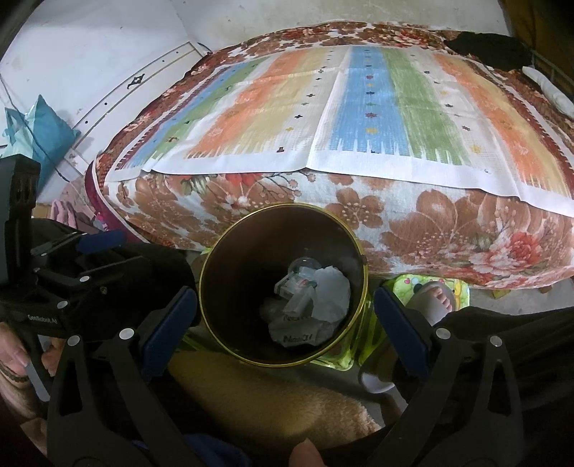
what is distance of the spot at pixel (146,165) to the camera
In cm, please.
Answer: 44.7
Is the camera closer to the spot at pixel (376,244) than to the beige fuzzy rug located at (272,398)? Yes or no?
Answer: No.
Estimate the distance from the camera to the printed wrapper located at (297,332). In cm, please.
Answer: 37.4
Could you tell me how far apart the bed located at (358,108) and the green mat located at (413,284) really are, in cm?
Answer: 40.6
